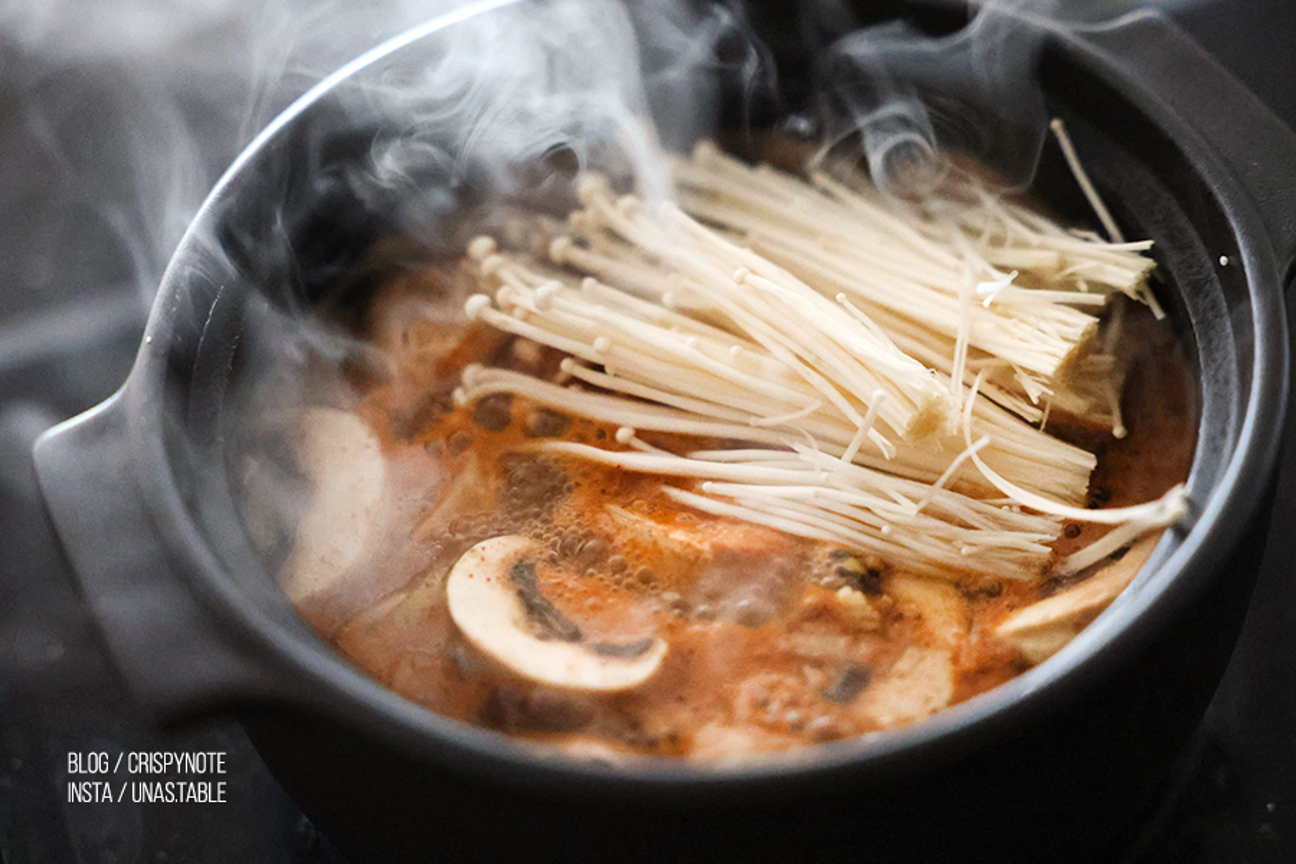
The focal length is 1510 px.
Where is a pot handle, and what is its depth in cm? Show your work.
Position in the image: (138, 576)
Endpoints: (61, 424), (208, 712)
Size in the image = √((208 − 61)² + (712 − 424)²) = 323 px
True size ≈ 6.0 cm
Distance from the camera = focal length × true size / size in the image = 1510 × 6.0 / 323 = 28.0 cm
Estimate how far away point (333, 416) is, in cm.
35.4
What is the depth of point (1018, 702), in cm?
25.0
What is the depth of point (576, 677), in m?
0.295
